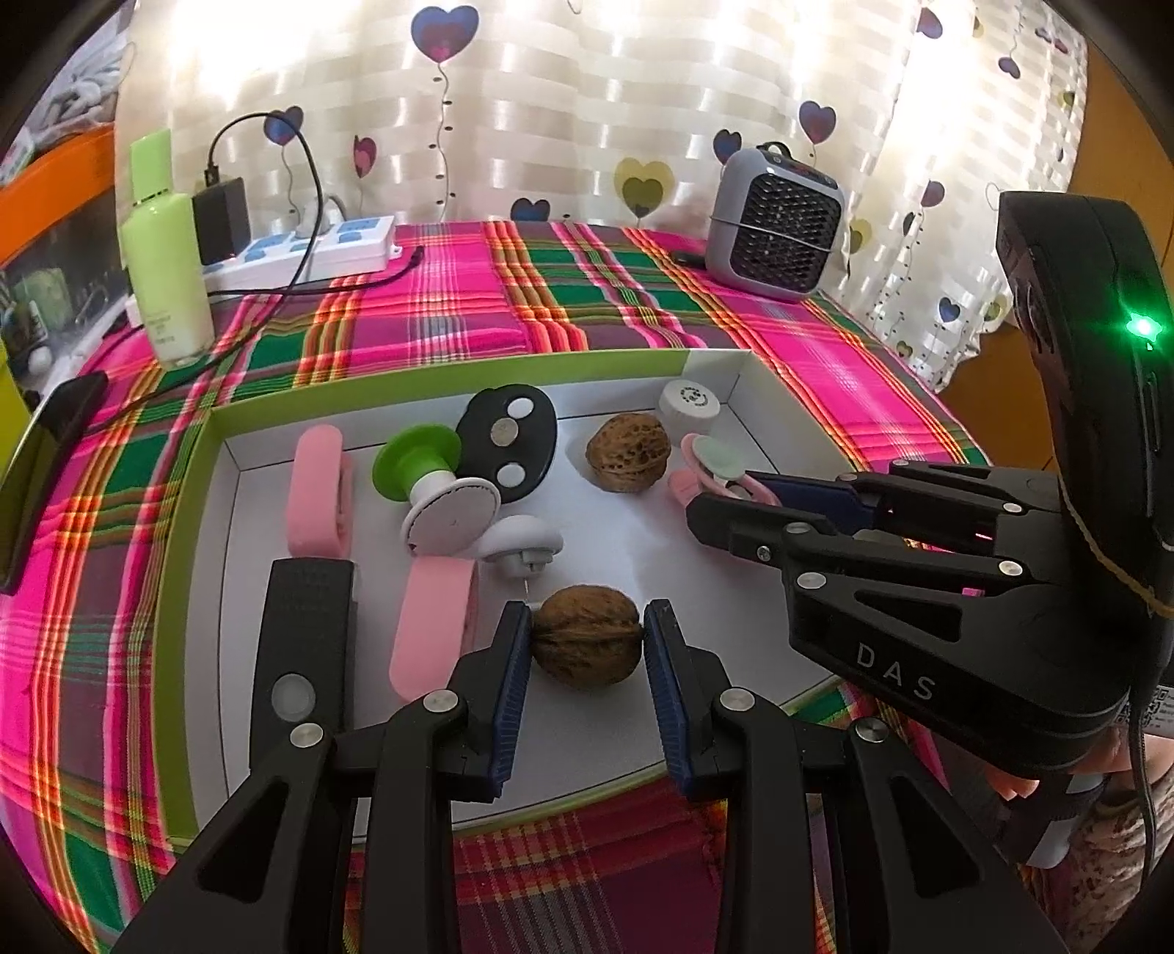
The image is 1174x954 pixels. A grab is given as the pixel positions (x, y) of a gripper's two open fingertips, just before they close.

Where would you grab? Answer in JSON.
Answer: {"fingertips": [[431, 476], [468, 538]]}

